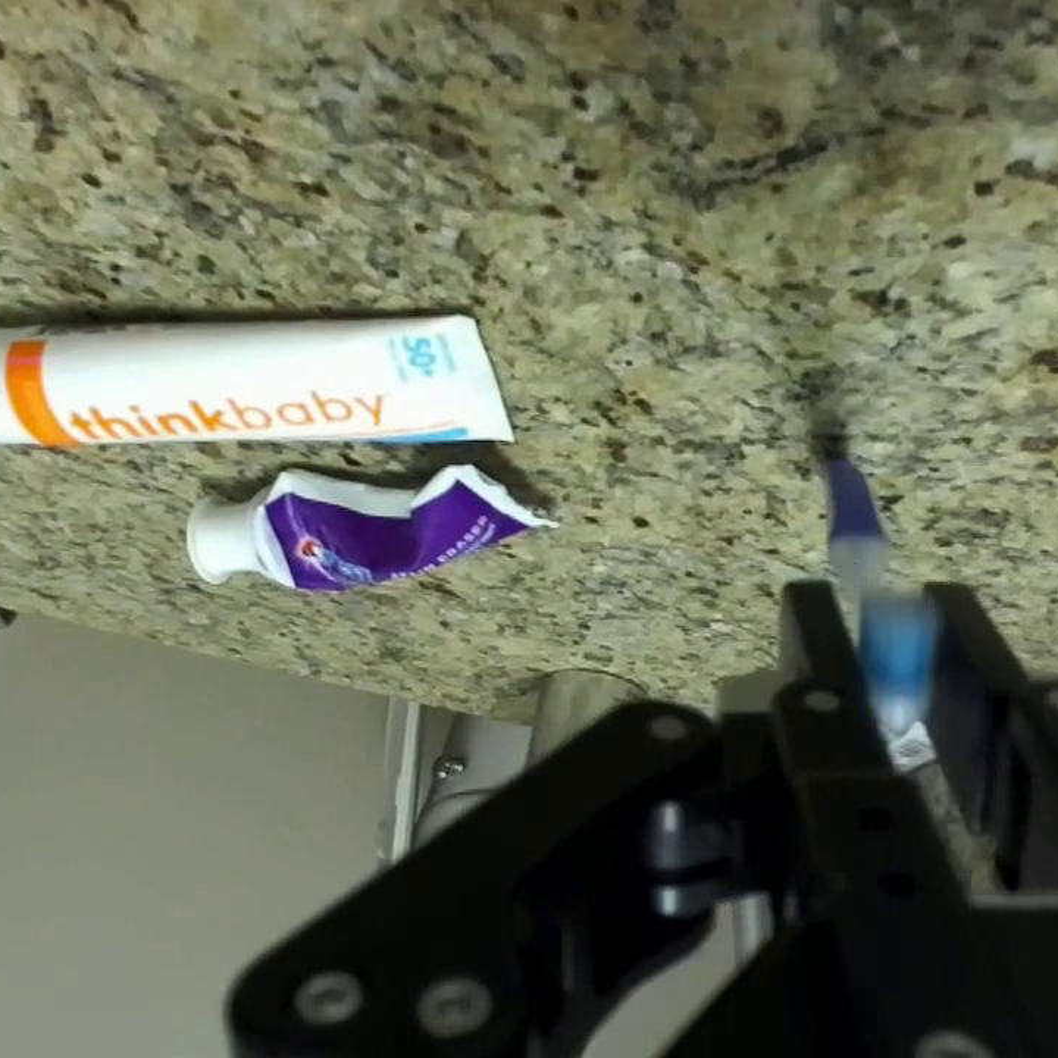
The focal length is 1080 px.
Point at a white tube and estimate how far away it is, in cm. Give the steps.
Pixel: (359, 379)
Endpoints: (211, 324), (214, 439)
Apparent span = sqrt((214 - 211)**2 + (439 - 324)**2) = 115 px
Physical span ~ 3.3 cm
Distance = focal length * physical span / apparent span = 1080 * 3.3 / 115 = 31.0 cm
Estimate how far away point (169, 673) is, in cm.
69.8
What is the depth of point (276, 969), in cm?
8.6
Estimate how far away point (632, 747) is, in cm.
11.6
